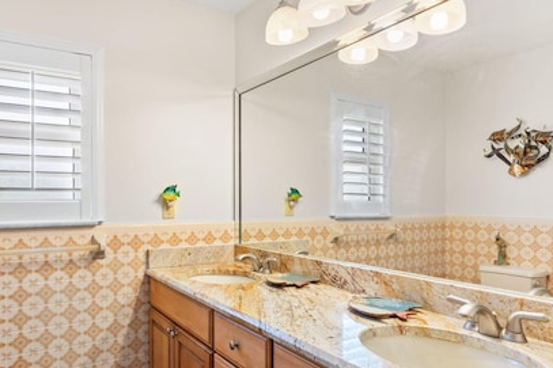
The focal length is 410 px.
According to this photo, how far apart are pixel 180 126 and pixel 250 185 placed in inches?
20.8

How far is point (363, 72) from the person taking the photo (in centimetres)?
179

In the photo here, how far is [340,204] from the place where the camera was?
1.92 meters

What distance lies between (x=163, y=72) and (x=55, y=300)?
1.34m

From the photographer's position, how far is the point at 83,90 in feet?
6.57

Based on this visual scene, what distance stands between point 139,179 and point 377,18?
1.38 meters

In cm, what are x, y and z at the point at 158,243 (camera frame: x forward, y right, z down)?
(219, -66, 33)

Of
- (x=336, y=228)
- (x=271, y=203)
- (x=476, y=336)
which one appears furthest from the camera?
(x=271, y=203)

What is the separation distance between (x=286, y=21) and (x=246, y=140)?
738 mm

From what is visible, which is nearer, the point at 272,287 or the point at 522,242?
the point at 522,242

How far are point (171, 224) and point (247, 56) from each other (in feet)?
3.56

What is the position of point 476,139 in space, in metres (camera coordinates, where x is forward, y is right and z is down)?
(1.38, 0.64, -0.14)

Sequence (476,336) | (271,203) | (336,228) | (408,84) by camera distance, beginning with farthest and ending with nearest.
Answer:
(271,203) → (336,228) → (408,84) → (476,336)

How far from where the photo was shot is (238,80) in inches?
99.6

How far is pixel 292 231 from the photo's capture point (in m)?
2.17

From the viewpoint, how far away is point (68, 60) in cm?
197

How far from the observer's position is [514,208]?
1.29 metres

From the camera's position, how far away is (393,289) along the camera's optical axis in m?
1.56

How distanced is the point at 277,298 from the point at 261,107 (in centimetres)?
119

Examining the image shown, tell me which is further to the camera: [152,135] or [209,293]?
[152,135]

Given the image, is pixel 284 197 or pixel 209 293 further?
pixel 284 197

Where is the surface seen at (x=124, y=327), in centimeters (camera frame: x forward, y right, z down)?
(206, -81, 77)

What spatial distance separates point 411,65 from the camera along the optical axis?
1.61m
